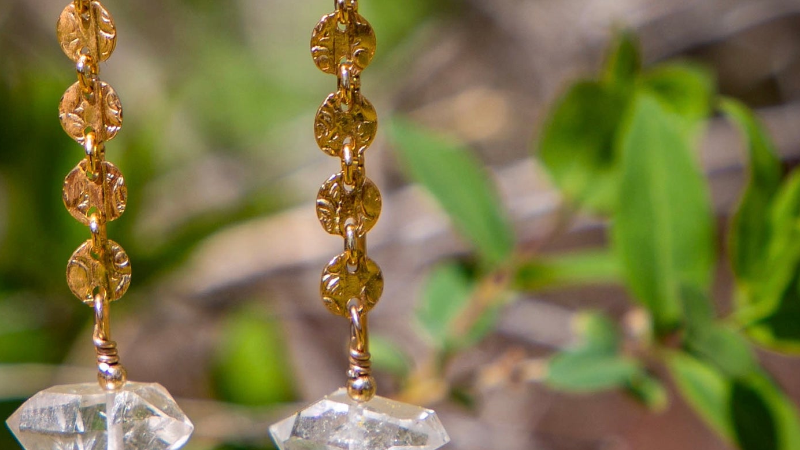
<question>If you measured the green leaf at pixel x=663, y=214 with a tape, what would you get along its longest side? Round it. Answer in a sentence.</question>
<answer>The estimate for the length of the green leaf at pixel x=663, y=214 is 2 cm.</answer>
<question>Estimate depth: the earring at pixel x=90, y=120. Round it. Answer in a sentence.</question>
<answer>Measured from the camera, the earring at pixel x=90, y=120 is 12 cm away.</answer>
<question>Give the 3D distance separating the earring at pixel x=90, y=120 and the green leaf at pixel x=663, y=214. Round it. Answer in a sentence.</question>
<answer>Taking depth into account, the earring at pixel x=90, y=120 and the green leaf at pixel x=663, y=214 are 5 cm apart.</answer>
